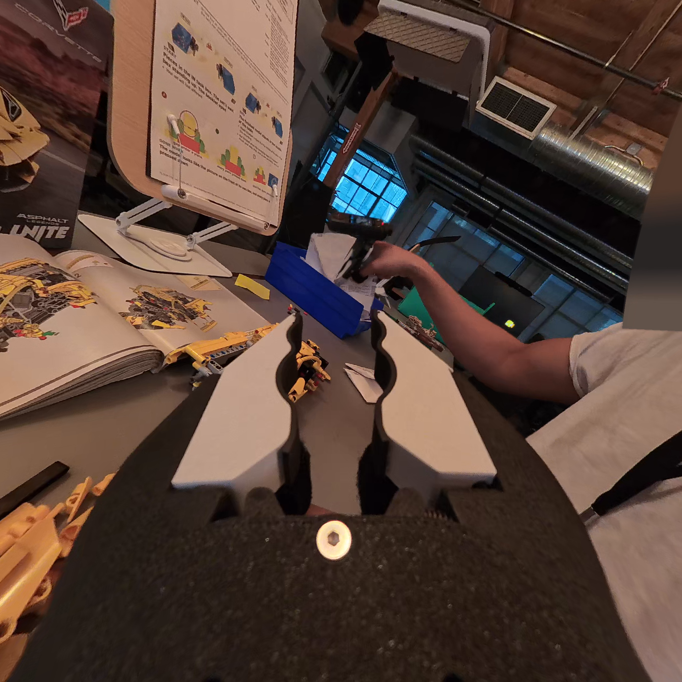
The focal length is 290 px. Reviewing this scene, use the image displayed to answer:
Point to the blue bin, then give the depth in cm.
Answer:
(313, 299), 70.1 cm

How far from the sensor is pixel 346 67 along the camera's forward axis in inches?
191.73

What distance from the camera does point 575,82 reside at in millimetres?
3086

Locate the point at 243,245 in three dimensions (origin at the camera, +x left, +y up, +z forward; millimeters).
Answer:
(991, 969, 2908)

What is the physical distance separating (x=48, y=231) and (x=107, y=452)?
312 millimetres

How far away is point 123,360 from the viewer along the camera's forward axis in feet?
0.805

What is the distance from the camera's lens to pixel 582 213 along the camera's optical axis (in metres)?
4.450

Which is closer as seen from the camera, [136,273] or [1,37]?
[1,37]

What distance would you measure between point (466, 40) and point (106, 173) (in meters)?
2.597

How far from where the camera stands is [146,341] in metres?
0.272

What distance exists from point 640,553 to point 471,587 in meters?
0.324

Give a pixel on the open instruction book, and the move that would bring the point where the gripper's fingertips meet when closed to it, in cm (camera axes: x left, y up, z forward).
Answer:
(92, 324), offset (21.8, 0.0, 9.8)

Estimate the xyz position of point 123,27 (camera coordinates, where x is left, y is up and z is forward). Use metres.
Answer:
(0.238, 0.343, 0.313)

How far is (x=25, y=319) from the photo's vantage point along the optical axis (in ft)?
0.753

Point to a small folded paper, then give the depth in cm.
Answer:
(363,380), 55.9 cm

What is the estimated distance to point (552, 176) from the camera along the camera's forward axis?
4378mm

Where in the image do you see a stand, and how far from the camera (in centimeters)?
(132, 107), 33.8 centimeters

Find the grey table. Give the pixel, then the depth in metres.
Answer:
(111, 435), 0.222 metres

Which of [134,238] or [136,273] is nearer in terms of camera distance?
[136,273]

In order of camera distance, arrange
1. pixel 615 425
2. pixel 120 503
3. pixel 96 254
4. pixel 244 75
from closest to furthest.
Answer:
pixel 120 503
pixel 615 425
pixel 96 254
pixel 244 75

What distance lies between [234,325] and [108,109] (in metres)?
0.289

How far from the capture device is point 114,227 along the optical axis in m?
0.505
